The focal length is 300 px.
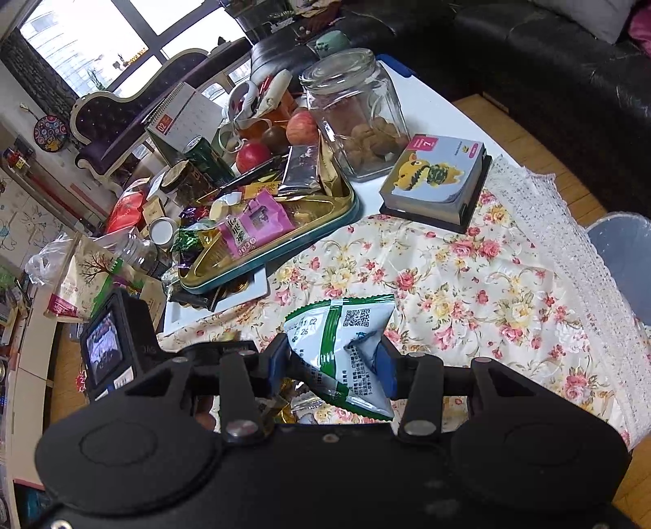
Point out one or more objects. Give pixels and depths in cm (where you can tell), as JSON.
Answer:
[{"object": "glass jar", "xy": [354, 110]}, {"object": "yellow tiger", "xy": [435, 179], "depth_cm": 37.3}]

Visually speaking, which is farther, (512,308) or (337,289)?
(337,289)

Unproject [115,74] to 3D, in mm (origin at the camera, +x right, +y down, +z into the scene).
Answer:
(-2053, -1821, 1861)

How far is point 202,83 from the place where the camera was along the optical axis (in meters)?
1.809

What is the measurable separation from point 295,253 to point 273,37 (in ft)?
4.996

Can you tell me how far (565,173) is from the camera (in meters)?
0.643

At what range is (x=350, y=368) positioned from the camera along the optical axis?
0.117 metres

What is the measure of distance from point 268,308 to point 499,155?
40.6cm

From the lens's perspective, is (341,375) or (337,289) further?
(337,289)

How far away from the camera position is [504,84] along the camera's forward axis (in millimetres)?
702

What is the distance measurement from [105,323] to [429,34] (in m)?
1.075

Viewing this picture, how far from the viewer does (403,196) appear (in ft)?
1.249

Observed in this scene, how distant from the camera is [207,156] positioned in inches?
22.13

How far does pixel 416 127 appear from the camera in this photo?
0.505 metres

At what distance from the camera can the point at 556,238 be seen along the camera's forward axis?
293mm

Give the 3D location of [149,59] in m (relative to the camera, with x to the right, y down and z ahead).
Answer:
(-1.678, -1.903, 1.903)

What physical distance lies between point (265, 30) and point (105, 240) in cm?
184.1

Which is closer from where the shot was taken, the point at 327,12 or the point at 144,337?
the point at 144,337
